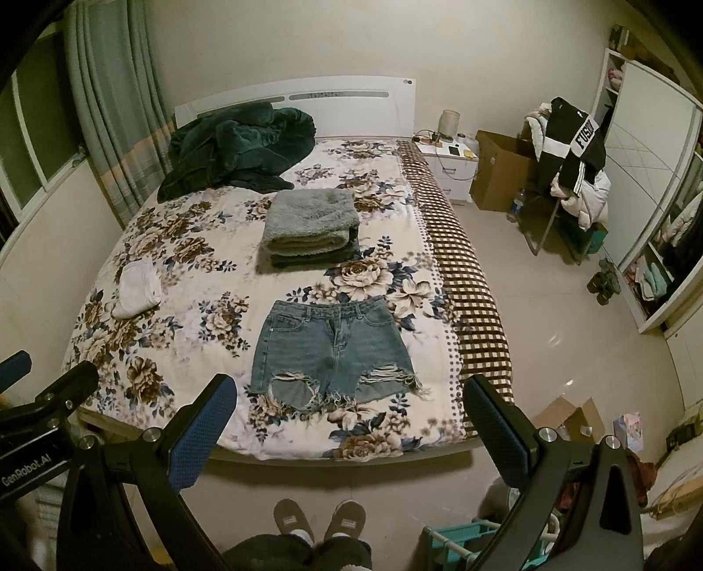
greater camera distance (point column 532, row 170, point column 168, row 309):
point column 532, row 170
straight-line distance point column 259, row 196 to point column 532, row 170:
184.8 centimetres
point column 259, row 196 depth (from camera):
115.0 centimetres
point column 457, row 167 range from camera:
161.6 centimetres
